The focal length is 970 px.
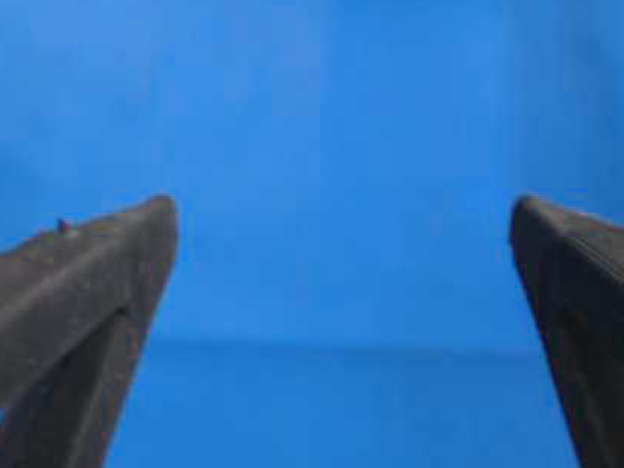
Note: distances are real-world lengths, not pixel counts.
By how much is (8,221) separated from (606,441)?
36.7 cm

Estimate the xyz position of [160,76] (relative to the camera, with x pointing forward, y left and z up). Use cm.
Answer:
(49.8, 7.9, 8.1)

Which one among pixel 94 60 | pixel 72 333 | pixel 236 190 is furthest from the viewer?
pixel 94 60

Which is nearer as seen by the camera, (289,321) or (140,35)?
(289,321)

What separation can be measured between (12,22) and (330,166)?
0.195m

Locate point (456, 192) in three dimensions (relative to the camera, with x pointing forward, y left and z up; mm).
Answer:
(461, -69, 20)

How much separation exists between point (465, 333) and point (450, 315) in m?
0.011

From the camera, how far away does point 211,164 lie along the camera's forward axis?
0.467m

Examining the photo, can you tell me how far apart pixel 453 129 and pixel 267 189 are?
99mm

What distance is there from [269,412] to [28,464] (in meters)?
0.273

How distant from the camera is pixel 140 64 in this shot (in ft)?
1.649

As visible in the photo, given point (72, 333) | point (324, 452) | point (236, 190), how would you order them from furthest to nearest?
point (236, 190)
point (324, 452)
point (72, 333)

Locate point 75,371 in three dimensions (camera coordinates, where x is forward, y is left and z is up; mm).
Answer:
(139, 34, -20)

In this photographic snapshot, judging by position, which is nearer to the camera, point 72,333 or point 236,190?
point 72,333

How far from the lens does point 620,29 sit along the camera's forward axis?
1.720 feet

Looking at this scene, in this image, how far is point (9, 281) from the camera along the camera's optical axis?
0.381 feet

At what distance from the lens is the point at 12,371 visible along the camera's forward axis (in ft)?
0.346

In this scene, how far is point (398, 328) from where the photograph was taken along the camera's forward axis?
0.420 meters

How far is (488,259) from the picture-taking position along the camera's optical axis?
44.0cm

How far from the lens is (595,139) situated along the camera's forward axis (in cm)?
48.1

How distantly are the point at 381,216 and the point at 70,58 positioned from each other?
0.614 ft

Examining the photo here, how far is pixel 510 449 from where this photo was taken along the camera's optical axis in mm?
392
